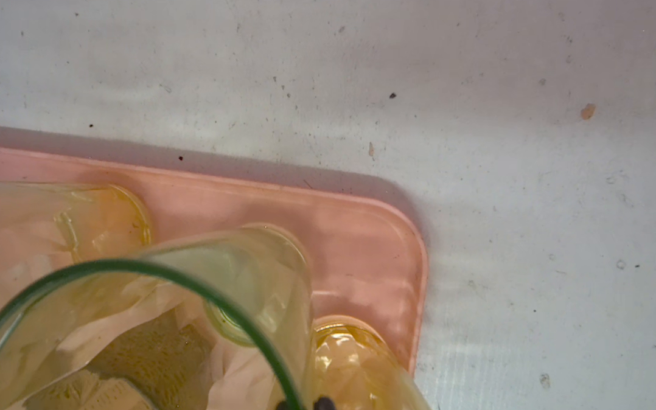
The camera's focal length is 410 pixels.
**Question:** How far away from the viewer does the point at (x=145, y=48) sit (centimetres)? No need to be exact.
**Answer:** 22

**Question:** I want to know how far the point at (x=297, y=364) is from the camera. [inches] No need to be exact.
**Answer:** 4

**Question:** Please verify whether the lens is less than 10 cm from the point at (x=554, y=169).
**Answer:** No.

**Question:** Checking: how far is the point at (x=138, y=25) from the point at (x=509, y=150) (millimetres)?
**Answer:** 211

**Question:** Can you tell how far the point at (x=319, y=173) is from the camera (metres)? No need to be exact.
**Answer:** 0.23

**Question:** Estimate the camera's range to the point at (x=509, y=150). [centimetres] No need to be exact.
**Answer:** 22

